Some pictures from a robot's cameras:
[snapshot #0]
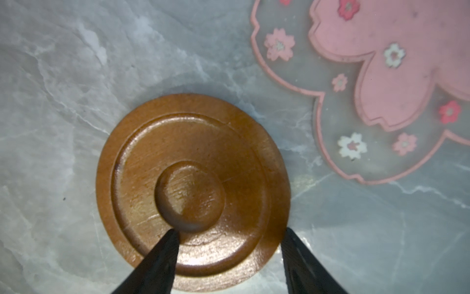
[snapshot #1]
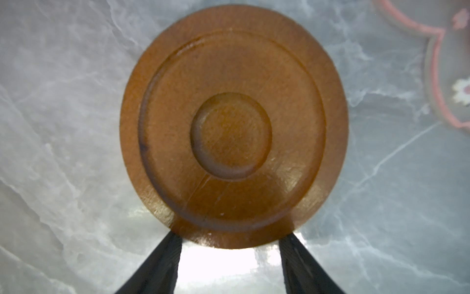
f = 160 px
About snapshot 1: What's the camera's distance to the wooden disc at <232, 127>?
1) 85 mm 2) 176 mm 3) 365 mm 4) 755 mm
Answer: 1
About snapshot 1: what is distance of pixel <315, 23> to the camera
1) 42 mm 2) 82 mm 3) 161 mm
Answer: 2
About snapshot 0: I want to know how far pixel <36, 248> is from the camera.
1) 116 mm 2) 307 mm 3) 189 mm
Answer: 1
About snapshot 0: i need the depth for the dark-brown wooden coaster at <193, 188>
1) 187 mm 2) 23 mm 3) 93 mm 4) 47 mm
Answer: 3
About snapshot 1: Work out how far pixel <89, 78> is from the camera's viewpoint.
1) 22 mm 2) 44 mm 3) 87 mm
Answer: 3
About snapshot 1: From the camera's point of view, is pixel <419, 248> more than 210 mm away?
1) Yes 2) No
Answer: 2
